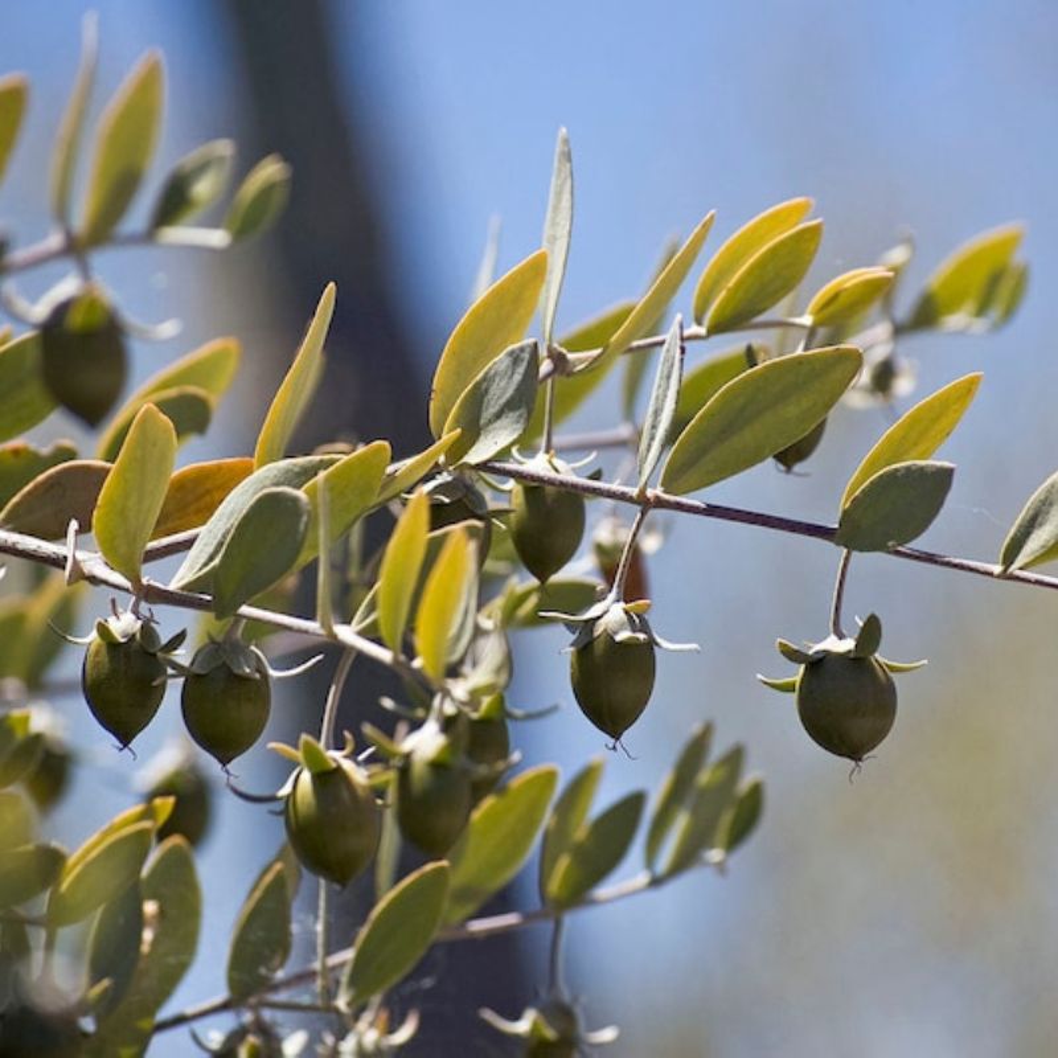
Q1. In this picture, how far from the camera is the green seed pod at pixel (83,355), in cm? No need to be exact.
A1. Its depth is about 46 centimetres.

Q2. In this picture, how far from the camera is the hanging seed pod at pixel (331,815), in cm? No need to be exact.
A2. Its depth is about 36 centimetres.

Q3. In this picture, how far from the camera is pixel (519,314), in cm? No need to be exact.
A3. Its depth is about 37 centimetres.

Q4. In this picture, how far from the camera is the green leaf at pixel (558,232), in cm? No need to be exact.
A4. Its depth is about 38 centimetres.

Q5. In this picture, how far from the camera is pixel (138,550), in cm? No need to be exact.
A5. Its depth is about 36 centimetres.

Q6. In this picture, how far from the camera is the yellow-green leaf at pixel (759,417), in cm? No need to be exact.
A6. Its depth is about 36 centimetres.

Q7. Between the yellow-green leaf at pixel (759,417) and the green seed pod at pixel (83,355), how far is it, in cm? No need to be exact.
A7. Roughly 14 centimetres in a straight line.

